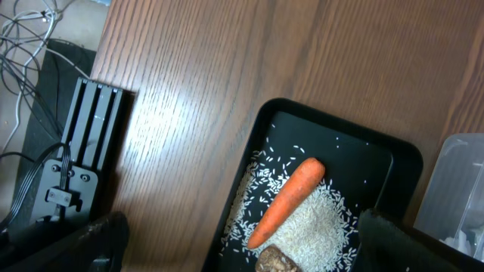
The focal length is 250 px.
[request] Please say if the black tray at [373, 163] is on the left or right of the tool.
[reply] right
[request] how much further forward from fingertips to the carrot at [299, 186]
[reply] 15.6 centimeters
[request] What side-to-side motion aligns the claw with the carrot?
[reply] 6.4 centimeters right
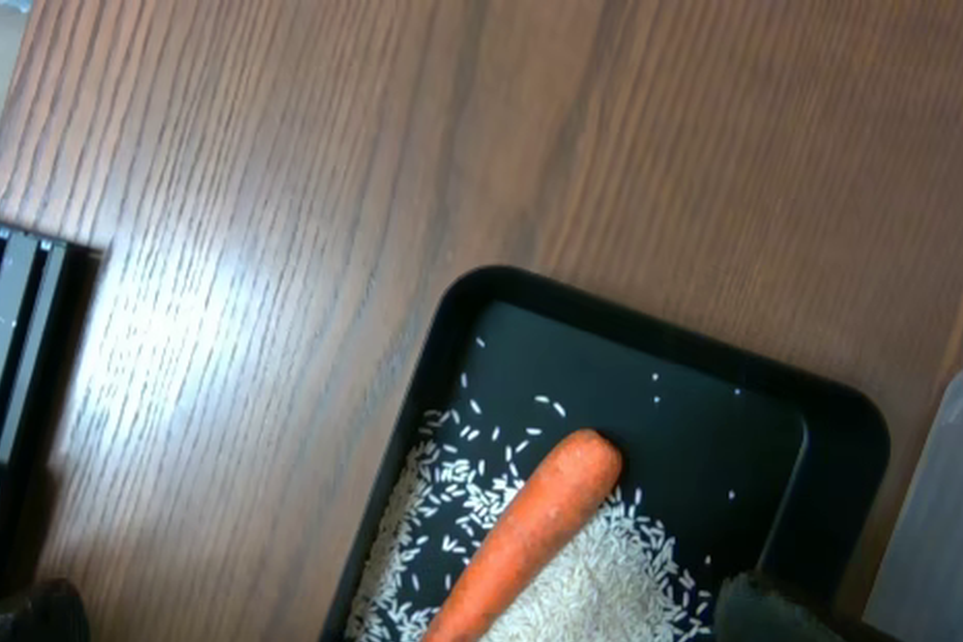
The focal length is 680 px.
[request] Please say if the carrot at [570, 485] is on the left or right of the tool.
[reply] right
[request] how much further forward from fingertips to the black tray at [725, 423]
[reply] 18.8 centimeters
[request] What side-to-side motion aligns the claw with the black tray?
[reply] 14.4 centimeters right
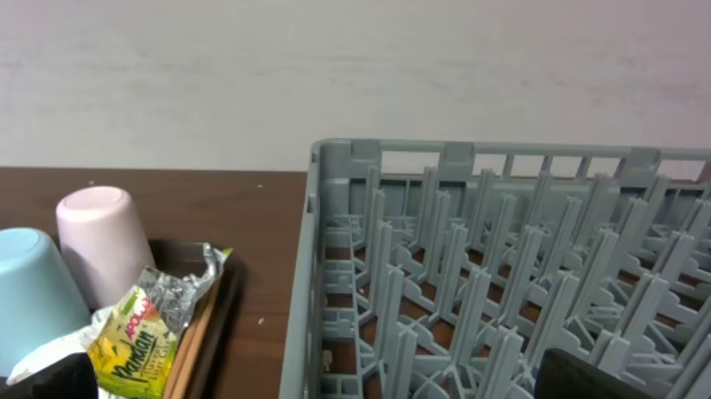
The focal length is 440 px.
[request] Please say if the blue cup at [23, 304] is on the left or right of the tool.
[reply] left
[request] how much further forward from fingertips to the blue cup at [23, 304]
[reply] 16.2 centimeters
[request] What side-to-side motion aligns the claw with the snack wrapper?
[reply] 12.6 centimeters left
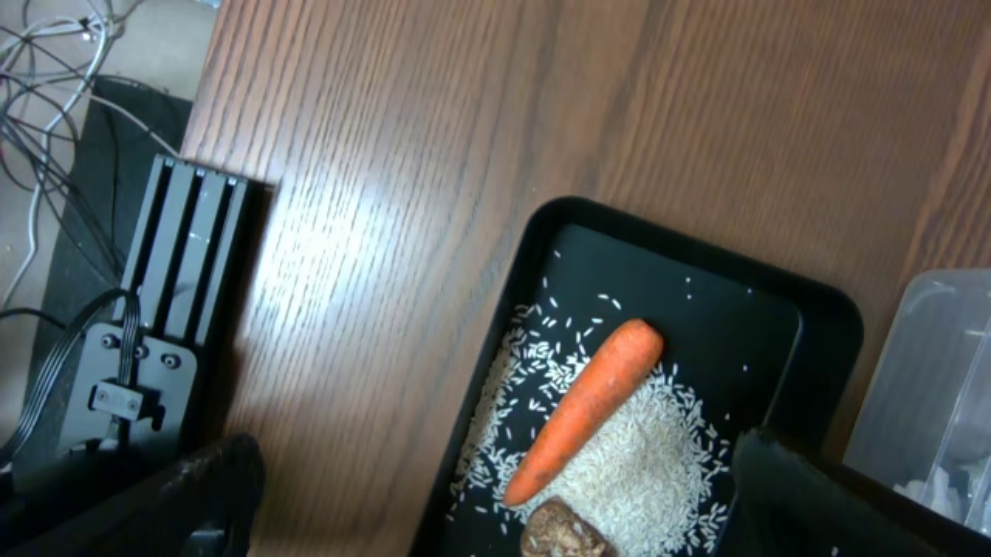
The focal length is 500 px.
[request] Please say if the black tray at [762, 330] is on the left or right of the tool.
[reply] right
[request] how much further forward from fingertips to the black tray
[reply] 18.4 centimeters
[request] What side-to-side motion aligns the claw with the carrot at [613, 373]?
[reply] 6.4 centimeters right
